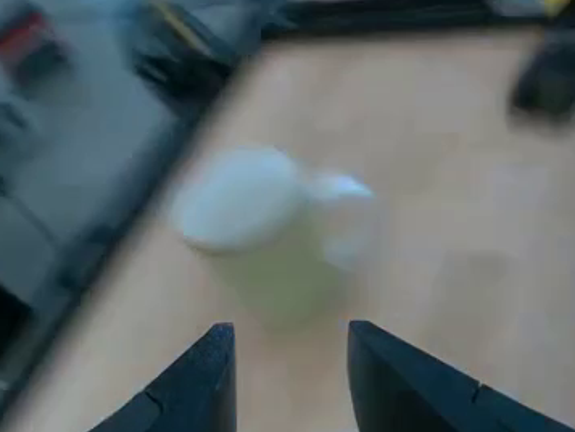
Tell me the distance from the viewpoint to the white mug at column 260, row 242. Tell me briefly. Answer: I'd say 31.7 cm.
Is it the case that point column 131, row 289 lies farther from the camera than point column 548, row 431? Answer: Yes.
is point column 140, row 18 more distant from the lens than point column 0, row 94 Answer: No.
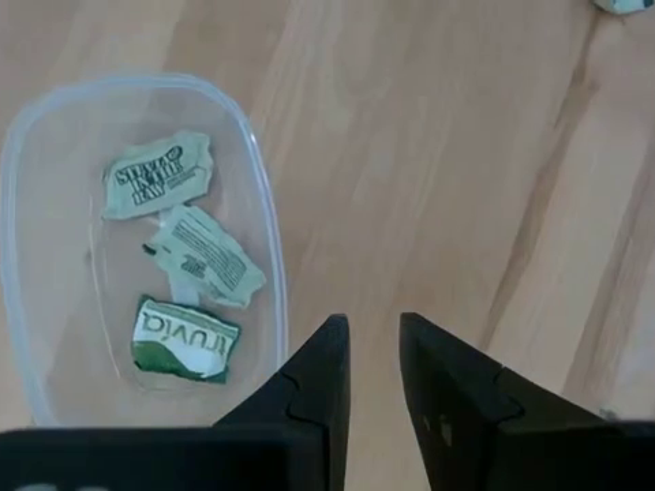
Tell me the distance from the viewpoint to point column 449, row 78. Tell me briefly. Answer: I'd say 21.1 cm.
